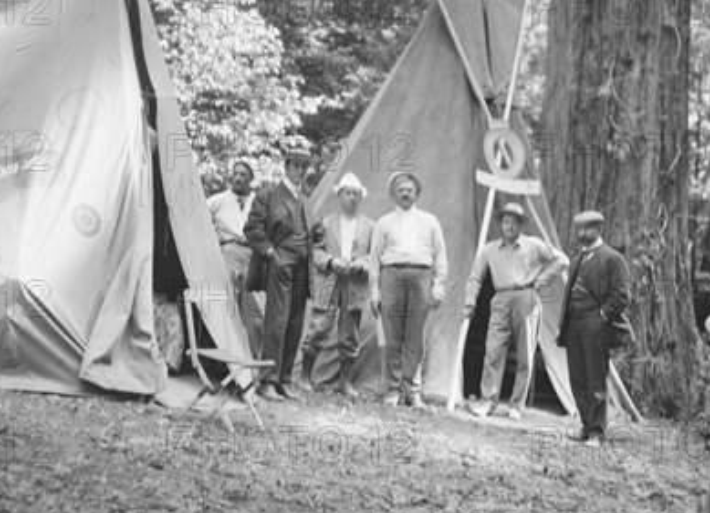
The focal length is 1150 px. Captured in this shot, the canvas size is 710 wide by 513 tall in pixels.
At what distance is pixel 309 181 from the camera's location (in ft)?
61.4

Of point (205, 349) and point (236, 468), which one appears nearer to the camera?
point (236, 468)

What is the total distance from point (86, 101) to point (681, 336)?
5.31m

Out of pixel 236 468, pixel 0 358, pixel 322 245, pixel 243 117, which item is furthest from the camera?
pixel 243 117

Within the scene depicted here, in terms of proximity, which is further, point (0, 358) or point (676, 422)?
point (676, 422)

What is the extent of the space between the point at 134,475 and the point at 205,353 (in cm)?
172

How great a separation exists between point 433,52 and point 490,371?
330 cm

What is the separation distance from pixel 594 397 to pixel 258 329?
2.95m

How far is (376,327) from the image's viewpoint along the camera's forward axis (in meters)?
9.63

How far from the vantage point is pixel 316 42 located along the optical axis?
1880 centimetres

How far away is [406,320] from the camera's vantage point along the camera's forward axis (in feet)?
29.7

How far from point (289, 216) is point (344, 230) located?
968mm

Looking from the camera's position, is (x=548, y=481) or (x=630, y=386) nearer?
(x=548, y=481)

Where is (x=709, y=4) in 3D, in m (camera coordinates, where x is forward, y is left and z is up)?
(15.44, -4.75, 3.38)

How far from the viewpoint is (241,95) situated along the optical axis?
48.9ft

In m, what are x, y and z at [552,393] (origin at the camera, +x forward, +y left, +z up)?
(10.00, -1.70, -1.18)

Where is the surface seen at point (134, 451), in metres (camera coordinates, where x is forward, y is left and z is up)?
(6.27, 1.20, -1.06)

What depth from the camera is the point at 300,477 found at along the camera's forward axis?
6.27 meters

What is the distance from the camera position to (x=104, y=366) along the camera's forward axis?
7975 millimetres

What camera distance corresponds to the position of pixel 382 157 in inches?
413

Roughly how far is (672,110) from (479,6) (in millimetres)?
2141

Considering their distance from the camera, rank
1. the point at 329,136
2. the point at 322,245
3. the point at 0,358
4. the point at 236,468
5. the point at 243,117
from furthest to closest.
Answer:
the point at 329,136, the point at 243,117, the point at 322,245, the point at 0,358, the point at 236,468

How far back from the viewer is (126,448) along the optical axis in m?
6.32
